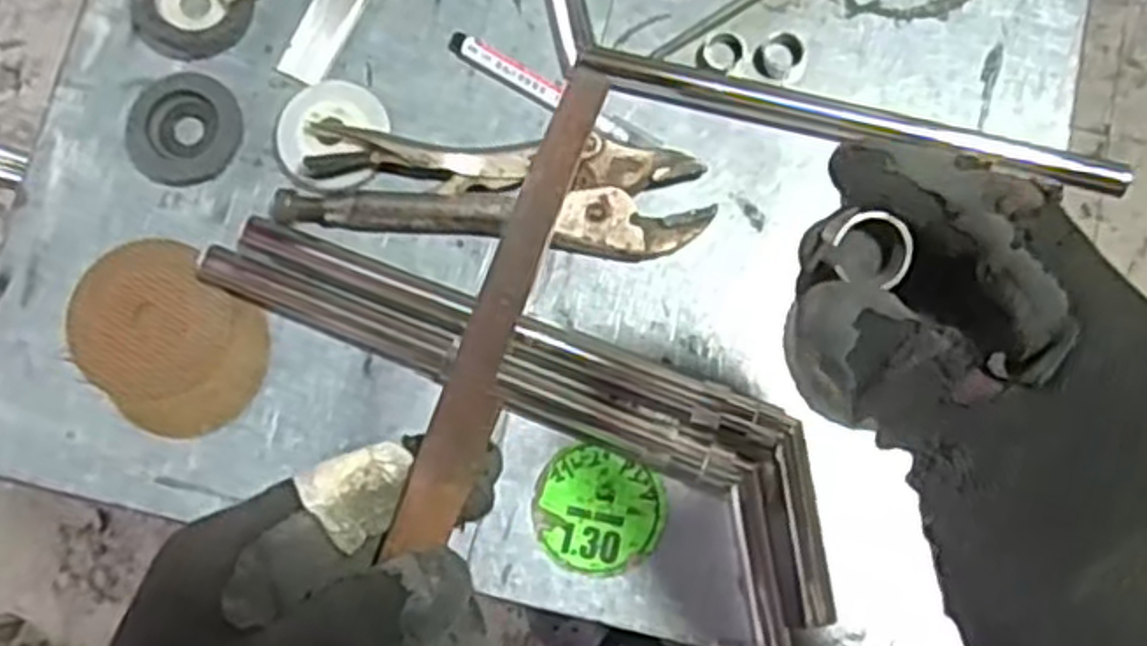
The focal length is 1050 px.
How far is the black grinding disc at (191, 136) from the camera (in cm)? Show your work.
Edge pixels: (124, 131), (243, 131)
Actual size parallel to the image plane ≈ 6.4 cm
Size in pixels = 243 - 124 = 119 px
Distance from the camera = focal length * actual size / size in pixels = 1050 * 6.4 / 119 = 56.5 cm
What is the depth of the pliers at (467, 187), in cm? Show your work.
Edge pixels: (304, 165), (715, 209)
Actual size parallel to the image plane ≈ 21.7 cm
Size in pixels = sqrt((715 - 304)^2 + (209 - 165)^2) = 413 px
Distance from the camera = focal length * actual size / size in pixels = 1050 * 21.7 / 413 = 55.2 cm
